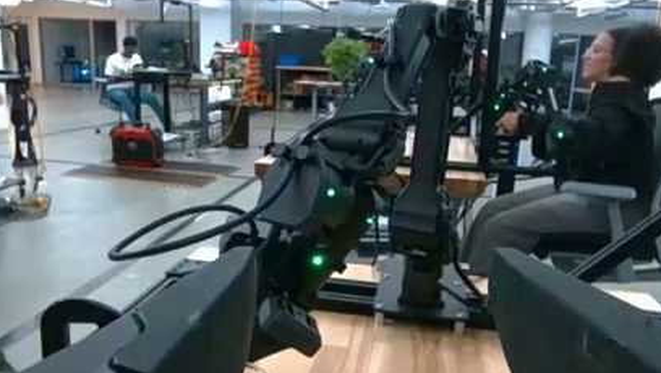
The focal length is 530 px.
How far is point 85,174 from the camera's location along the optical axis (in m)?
4.616

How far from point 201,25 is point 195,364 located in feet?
17.524

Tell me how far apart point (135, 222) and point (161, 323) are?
3.641 meters

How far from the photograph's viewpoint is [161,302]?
3.08 inches

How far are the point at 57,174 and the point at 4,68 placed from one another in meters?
1.115

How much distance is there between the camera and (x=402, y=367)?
23.84 inches

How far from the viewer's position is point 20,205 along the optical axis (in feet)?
11.786

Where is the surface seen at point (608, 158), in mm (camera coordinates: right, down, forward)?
(867, -89, 1621)

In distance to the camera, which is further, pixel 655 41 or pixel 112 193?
pixel 112 193

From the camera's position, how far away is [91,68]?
17.007ft

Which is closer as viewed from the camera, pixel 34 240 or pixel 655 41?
pixel 655 41

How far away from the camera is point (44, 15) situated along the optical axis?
16.418ft

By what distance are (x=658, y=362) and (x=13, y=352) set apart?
2.426 metres

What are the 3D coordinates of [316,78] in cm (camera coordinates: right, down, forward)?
(-13.4, -105.2, 512.3)

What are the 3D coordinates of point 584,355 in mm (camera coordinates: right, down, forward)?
(36, 24, 73)

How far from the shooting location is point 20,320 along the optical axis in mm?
2270

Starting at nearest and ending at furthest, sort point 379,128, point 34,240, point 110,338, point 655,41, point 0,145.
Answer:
point 110,338
point 379,128
point 655,41
point 34,240
point 0,145

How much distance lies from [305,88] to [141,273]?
9.381 feet

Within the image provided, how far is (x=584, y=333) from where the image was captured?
0.073 m

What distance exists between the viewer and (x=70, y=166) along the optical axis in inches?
190.36

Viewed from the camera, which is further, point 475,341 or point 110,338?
point 475,341

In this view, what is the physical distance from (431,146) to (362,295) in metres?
0.274

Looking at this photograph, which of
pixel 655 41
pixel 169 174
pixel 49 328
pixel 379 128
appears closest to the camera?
pixel 379 128
